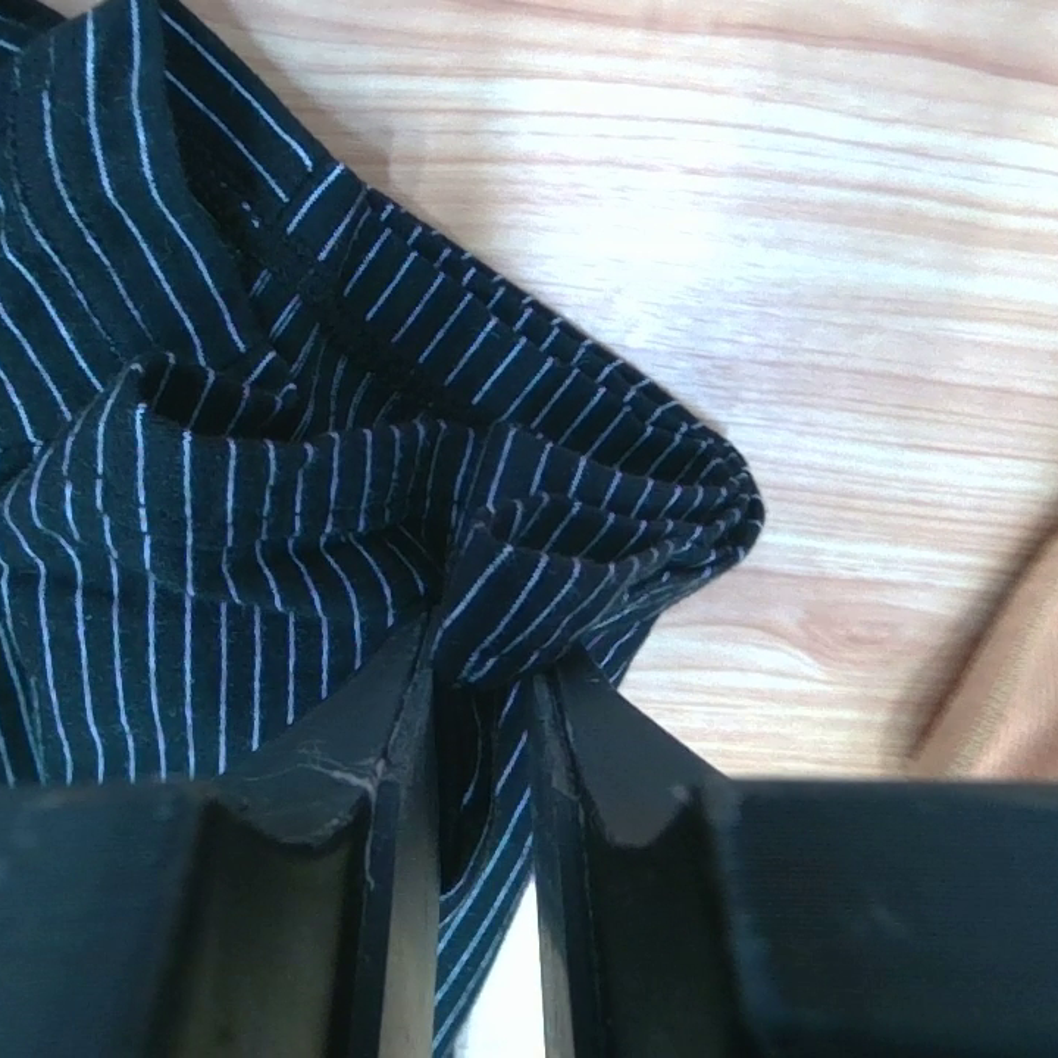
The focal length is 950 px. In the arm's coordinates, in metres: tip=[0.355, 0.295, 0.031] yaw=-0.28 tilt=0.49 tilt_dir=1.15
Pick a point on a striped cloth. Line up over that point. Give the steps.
Striped cloth: pixel (271, 438)
Spot straight below the gripper: (489, 596)
Error right in the picture ~ -0.031 m
Error up in the picture ~ 0.033 m
Picture right, in the arm's axes = (cos(yaw), sin(yaw)) = (cos(-0.28), sin(-0.28)) = (0.961, -0.276)
Picture up, in the arm's axes = (-sin(yaw), cos(yaw)) = (0.276, 0.961)
Move = error right * picture right + error up * picture up = -0.031 * (0.961, -0.276) + 0.033 * (0.276, 0.961) = (-0.021, 0.040) m
New position = tip + move = (0.355, 0.295) + (-0.021, 0.040) = (0.334, 0.335) m
Distance to move = sqrt((-0.021)**2 + 0.040**2) = 0.045 m
Lined up before the move (within 0.02 m)? 0.045 >= 0.02, so no
